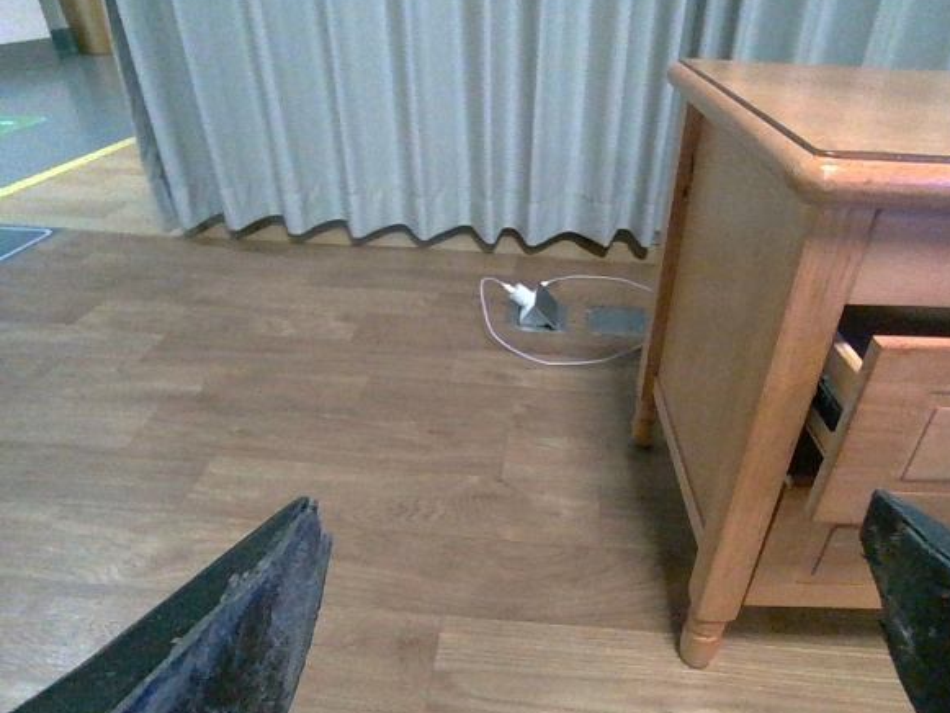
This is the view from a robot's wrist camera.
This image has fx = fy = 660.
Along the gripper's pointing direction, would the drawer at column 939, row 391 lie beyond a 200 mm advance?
Yes

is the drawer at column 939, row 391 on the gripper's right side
Yes

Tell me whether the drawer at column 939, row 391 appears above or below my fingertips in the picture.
Above

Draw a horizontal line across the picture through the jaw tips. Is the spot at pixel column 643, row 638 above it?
No

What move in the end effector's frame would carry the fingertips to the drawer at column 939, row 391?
273 mm right; 151 mm down; 302 mm forward

